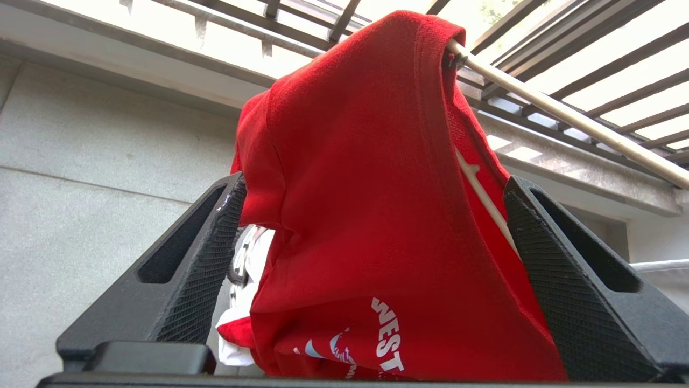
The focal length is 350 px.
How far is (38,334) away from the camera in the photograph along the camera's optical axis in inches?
26.86

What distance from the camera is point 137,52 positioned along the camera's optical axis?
2.039 feet

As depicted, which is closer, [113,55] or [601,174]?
[113,55]

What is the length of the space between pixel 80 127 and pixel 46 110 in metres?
0.071

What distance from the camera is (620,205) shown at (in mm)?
1237

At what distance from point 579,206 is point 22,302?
161.9 cm

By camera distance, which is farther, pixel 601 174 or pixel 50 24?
pixel 601 174

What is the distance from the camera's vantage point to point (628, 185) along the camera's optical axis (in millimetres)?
1171

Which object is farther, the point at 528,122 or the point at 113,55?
the point at 528,122

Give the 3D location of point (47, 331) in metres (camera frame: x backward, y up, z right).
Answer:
(-0.688, -0.264, -0.592)

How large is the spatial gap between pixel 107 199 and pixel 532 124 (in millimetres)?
1045

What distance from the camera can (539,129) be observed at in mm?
944

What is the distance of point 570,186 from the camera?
43.93 inches

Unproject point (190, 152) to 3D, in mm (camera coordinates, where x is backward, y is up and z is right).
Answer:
(-814, 107, -361)

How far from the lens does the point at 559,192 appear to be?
115.3 centimetres

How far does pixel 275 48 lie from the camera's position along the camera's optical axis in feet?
2.236

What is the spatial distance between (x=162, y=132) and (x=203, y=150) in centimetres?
9.6
